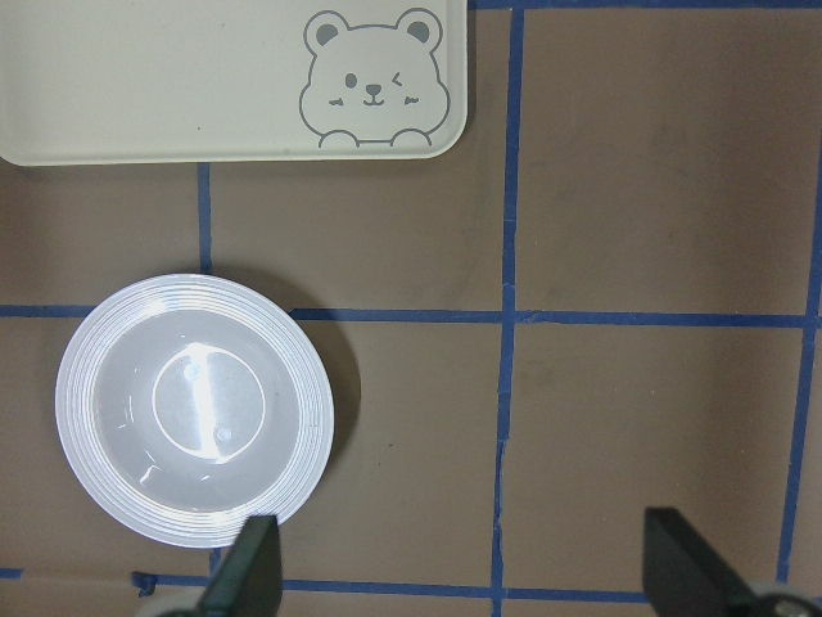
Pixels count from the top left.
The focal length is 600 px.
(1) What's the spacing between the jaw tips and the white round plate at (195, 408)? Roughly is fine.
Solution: 390 millimetres.
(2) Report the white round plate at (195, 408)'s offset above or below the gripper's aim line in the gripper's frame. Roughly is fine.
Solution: 62 millimetres down.
